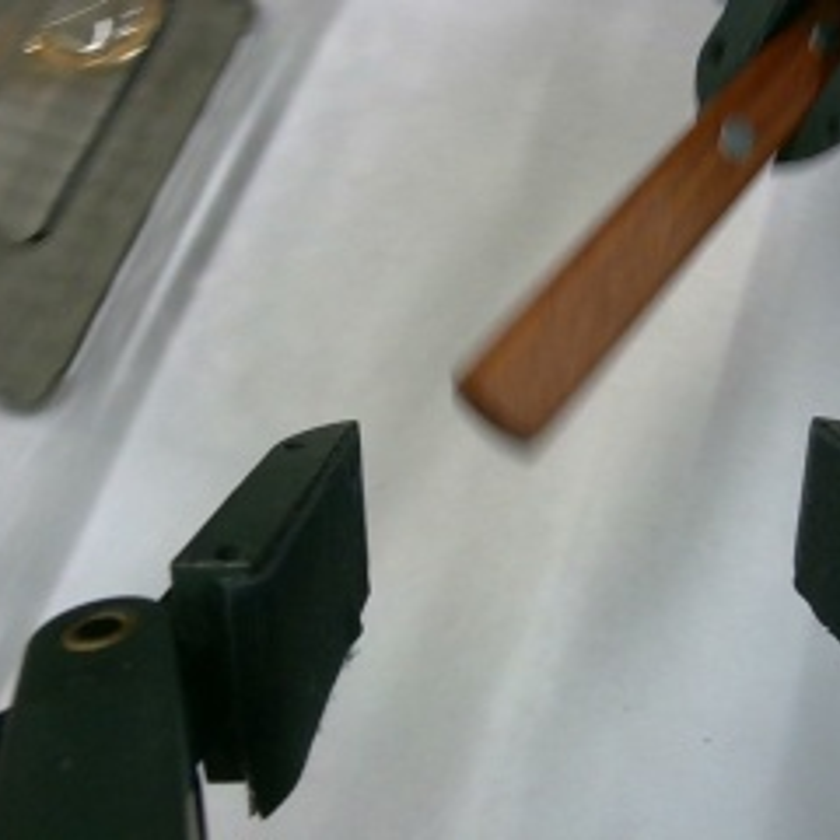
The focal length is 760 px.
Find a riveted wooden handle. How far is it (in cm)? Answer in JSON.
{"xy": [547, 348], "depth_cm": 11.0}
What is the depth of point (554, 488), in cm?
19.3
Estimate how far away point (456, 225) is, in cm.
21.8
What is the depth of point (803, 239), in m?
0.212
